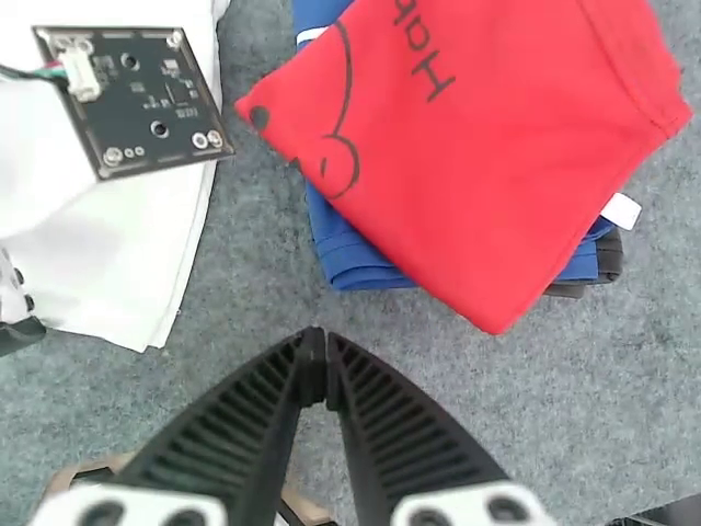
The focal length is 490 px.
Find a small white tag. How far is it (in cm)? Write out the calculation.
Pixel: (621, 210)
Endpoints: (608, 201), (636, 220)
Size in the image = √((636 − 608)² + (220 − 201)²) = 34 px
Physical size ≈ 1.6 cm
Depth = focal length × physical size / size in the image = 490 × 1.6 / 34 = 23.1 cm
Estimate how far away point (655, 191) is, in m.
0.300
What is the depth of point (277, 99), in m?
0.199
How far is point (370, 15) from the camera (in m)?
0.201
